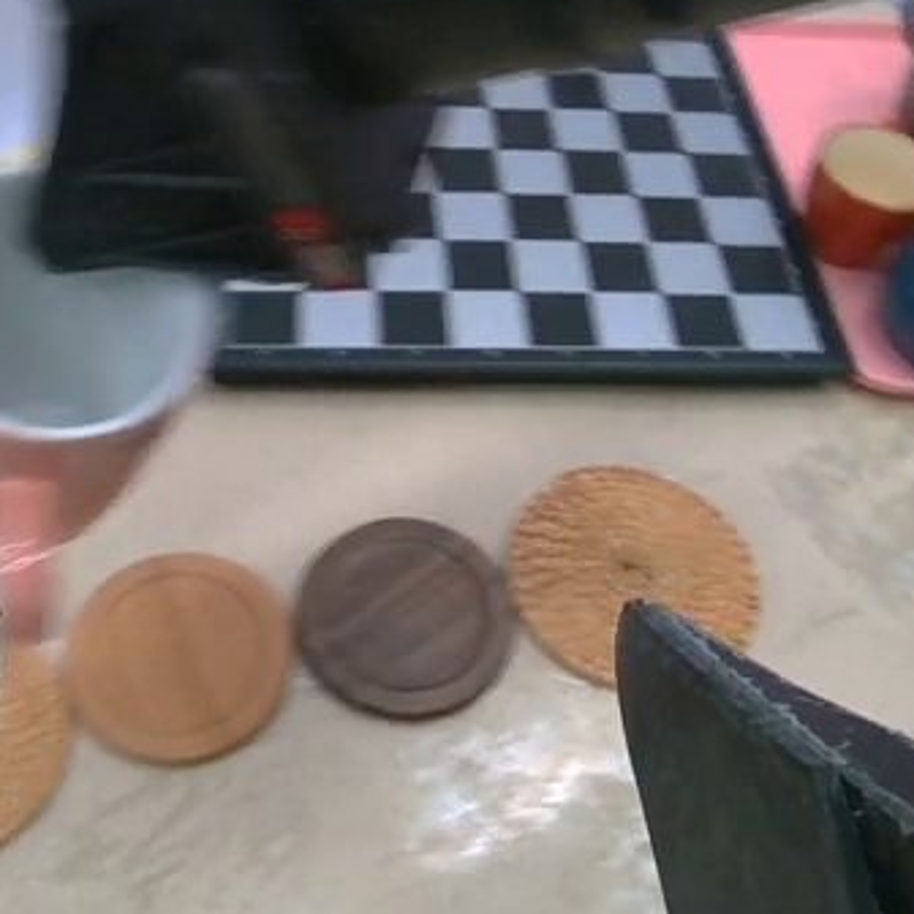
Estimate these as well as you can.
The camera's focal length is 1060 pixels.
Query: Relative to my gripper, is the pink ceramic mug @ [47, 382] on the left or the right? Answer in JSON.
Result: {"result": "left"}
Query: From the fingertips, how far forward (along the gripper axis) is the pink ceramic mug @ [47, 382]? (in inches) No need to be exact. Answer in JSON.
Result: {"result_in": 4}
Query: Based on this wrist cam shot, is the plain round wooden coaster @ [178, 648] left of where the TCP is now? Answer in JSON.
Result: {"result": true}
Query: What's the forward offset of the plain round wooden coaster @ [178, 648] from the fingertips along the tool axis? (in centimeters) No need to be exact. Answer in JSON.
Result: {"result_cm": 14}
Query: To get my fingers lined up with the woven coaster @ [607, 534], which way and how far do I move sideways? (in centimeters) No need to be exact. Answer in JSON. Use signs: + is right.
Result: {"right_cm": 12}
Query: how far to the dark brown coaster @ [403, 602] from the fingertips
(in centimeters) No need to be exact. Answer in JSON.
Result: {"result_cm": 29}
